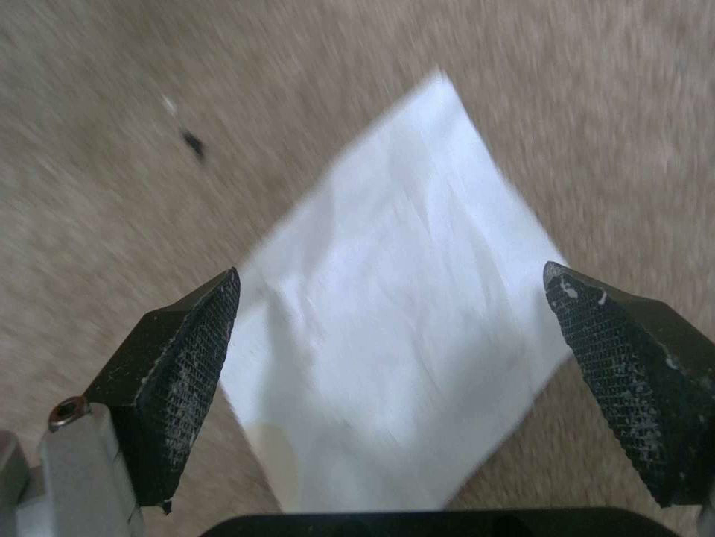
Q1. Give me the range from the camera to the point at 333,129. Answer in inches.
A1. 6.4

Q2. Give me the range from the camera to the point at 306,149. Answer in inches.
A2. 6.4

Q3. Give me the range from the camera to the point at 525,461. Answer in inches.
A3. 4.9

Q4. Give me the range from the camera to the point at 167,33. Answer in inches.
A4. 6.8

Q5. Give me the range from the camera to the point at 246,135. Answer in inches.
A5. 6.4

Q6. Give me the range from the camera to the point at 265,169. Answer in inches.
A6. 6.3

